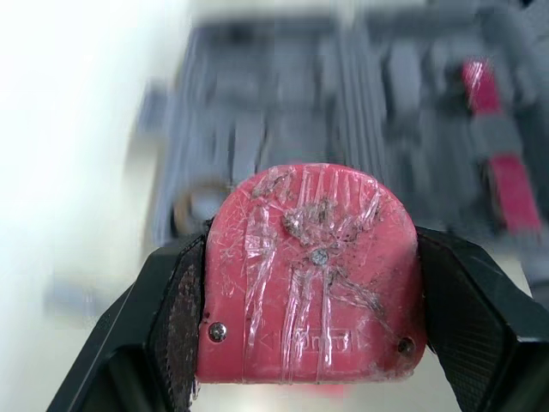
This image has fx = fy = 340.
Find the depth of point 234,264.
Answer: Roughly 0.085 metres
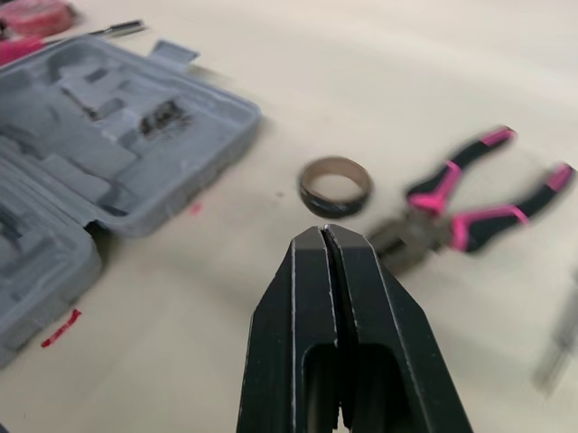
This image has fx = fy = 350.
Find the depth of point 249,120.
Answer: Roughly 0.219 metres
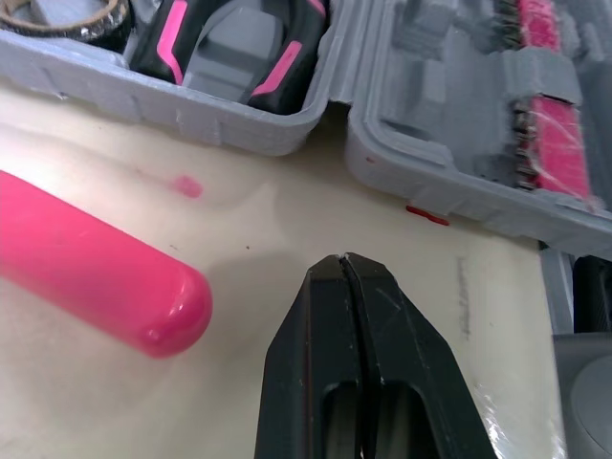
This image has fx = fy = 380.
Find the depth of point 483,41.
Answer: Roughly 0.161 metres
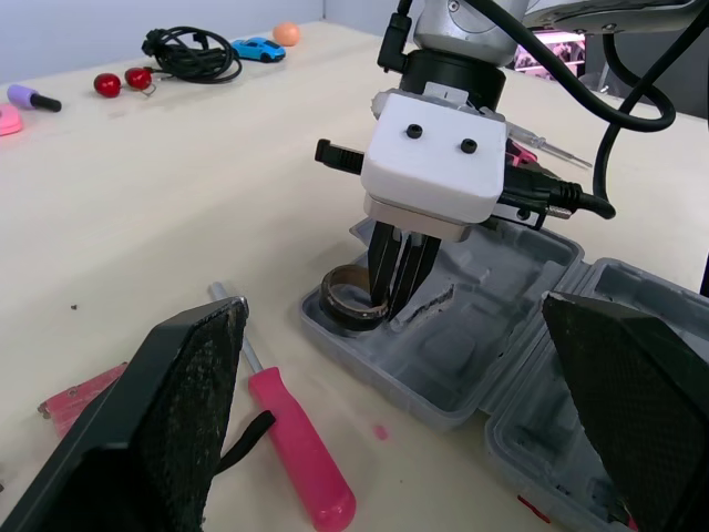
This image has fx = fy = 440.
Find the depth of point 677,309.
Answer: Roughly 0.288 metres
